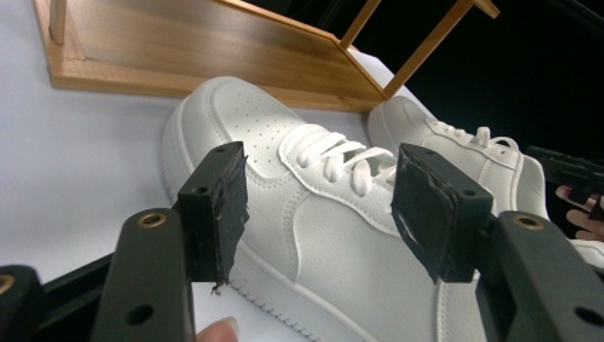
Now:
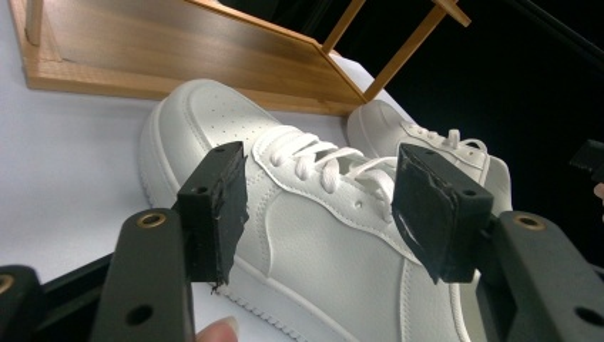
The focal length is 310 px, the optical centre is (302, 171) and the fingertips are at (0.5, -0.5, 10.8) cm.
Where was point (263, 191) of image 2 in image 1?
[290, 194]
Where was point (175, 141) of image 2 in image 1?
[199, 141]
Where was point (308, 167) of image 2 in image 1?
[337, 168]
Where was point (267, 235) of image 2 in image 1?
[294, 240]
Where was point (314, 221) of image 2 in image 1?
[344, 226]
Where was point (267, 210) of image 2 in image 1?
[294, 213]
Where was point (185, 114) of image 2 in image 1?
[209, 113]
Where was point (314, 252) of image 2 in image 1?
[343, 258]
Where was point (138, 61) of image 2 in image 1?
[160, 59]
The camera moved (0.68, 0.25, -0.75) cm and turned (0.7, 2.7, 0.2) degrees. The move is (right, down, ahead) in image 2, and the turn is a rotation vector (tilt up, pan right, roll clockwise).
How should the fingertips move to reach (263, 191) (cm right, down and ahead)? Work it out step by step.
Same point in image 1: (290, 194)
Lens distortion: small
With the camera's turn undone = (290, 194) rotated by (-0.7, -2.7, -0.2) degrees = (275, 198)
Disparity in x = 275 - 263 = 12 px
Pixels from centre = 275 - 302 = -27 px
Depth = (focal length × move right - pixels from centre × move ahead) / disparity = (310 × 0.68 - (-27) × (-0.75)) / 12 = (210.8 - 20.25) / 12 = 190.55 / 12 = 15.9 cm
Right of the camera = (x - centre x) × depth / focal length = (263 - 302) × 15.9 / 310 = -2.0 cm
Down from the camera = (y - centre y) × depth / focal length = (191 - 171) × 15.9 / 310 = 1.0 cm
From the fingertips = (right, down, depth) - fingertips = (-2.0, 1.0, 15.9) - (0.5, -0.5, 10.8) = (-2.5, 1.5, 5.1) cm
Is that point where the fingertips would close? no
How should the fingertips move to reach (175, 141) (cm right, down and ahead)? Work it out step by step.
Same point in image 1: (199, 141)
Lens distortion: small
With the camera's turn undone = (199, 141) rotated by (-0.7, -2.7, -0.2) degrees = (183, 145)
Disparity in x = 183 - 175 = 8 px, too small to triangulate
Depth by eye ≈ 18.0 cm
Right of the camera = (x - centre x) × depth / focal length = (175 - 302) × 18.0 / 310 = -7.4 cm
Down from the camera = (y - centre y) × depth / focal length = (141 - 171) × 18.0 / 310 = -1.7 cm
From the fingertips = (right, down, depth) - fingertips = (-7.4, -1.7, 18.0) - (0.5, -0.5, 10.8) = (-7.9, -1.2, 7.2) cm
Is that point where the fingertips would close? no
